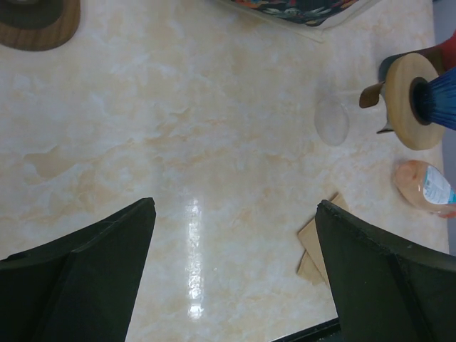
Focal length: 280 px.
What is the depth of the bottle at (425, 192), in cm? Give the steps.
Real span ≈ 7.9 cm
Edge pixels: (414, 204), (442, 176)
Apparent span = sqrt((442 - 414)^2 + (204 - 176)^2) = 40 px
Depth = focal length * real span / apparent span = 280 * 7.9 / 40 = 55.3 cm
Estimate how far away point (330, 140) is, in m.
0.46
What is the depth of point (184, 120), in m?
0.34
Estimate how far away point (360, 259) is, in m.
0.10
